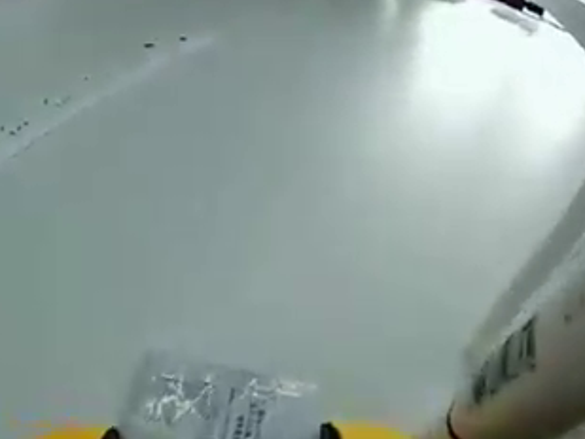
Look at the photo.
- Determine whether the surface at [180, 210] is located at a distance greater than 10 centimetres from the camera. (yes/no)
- yes
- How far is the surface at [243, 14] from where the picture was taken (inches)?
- 17.0 inches.
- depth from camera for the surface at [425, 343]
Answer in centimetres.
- About 15.1 centimetres from the camera.
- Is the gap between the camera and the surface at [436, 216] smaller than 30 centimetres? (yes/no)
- yes
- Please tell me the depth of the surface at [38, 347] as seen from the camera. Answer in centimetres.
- Maybe 12.5 centimetres.
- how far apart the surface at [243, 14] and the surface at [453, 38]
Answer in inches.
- Around 11.4 inches.
